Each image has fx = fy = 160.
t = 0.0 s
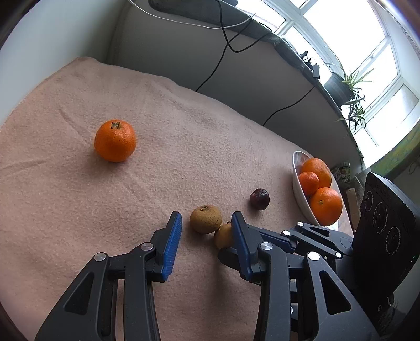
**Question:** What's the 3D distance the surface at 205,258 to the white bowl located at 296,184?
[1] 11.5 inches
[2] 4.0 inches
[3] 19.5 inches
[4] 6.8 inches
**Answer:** [4]

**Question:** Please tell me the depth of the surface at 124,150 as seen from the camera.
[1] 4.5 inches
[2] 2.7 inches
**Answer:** [1]

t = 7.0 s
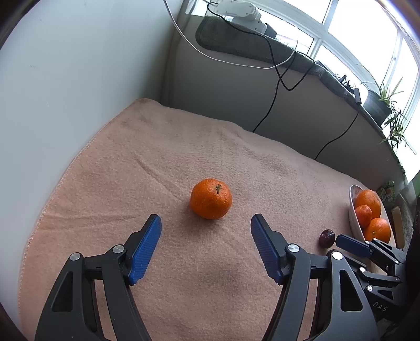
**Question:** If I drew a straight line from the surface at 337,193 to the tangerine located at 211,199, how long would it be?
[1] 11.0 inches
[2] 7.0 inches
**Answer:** [1]

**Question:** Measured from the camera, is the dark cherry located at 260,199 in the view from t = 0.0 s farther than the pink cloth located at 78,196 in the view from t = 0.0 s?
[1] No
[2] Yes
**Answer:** [2]

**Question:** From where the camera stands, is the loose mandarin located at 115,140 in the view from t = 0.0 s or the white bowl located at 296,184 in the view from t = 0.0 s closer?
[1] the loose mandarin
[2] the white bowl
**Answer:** [1]

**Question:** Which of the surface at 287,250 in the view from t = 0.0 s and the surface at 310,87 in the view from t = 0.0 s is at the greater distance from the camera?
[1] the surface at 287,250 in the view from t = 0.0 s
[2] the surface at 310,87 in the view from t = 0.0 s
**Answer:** [2]

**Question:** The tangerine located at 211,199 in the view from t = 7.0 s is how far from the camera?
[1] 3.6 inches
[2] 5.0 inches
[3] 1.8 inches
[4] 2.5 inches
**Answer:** [2]

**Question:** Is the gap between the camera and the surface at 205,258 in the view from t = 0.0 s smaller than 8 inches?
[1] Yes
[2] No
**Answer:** [1]

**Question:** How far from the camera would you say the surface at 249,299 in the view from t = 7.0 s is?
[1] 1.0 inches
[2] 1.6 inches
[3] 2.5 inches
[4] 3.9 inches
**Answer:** [4]

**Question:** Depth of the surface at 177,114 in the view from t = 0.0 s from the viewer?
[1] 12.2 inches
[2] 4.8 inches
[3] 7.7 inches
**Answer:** [3]

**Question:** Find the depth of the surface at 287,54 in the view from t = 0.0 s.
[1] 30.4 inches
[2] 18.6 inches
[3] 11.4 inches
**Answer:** [3]

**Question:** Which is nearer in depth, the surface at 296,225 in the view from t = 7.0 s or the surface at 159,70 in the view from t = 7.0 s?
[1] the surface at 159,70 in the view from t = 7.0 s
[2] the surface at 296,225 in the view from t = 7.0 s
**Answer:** [2]

